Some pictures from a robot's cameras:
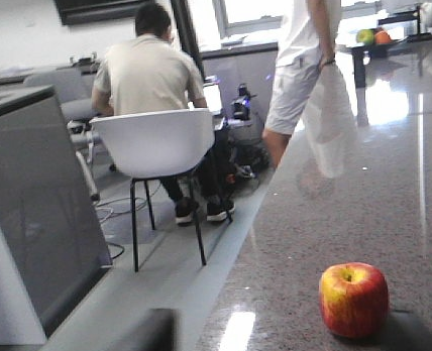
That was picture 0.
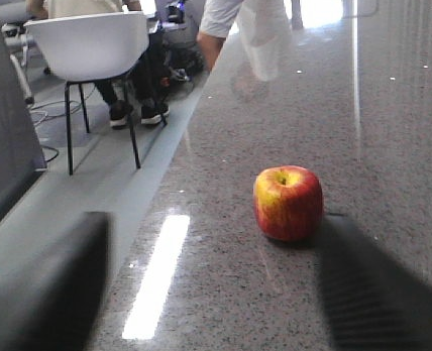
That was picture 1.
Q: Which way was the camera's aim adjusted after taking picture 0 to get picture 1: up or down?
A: down
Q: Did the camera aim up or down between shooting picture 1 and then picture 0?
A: up
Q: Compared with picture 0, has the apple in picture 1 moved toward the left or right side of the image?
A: left
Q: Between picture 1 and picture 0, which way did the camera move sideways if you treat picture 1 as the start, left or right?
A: left
